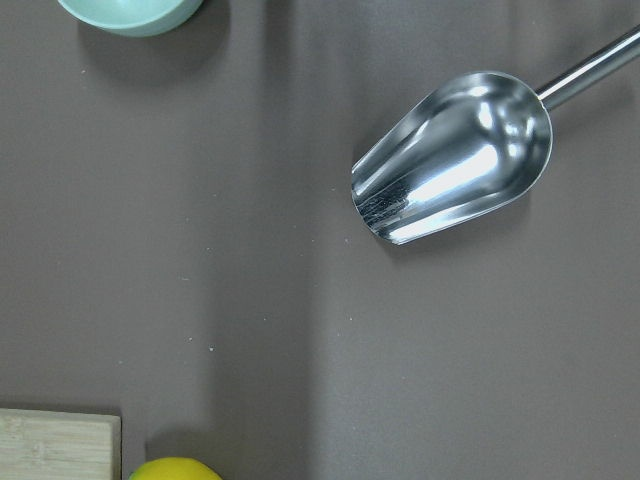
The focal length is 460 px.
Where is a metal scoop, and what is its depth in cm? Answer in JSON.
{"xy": [470, 149], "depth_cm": 33.7}
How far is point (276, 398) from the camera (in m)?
0.378
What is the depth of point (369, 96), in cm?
37.5
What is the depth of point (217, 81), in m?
0.387
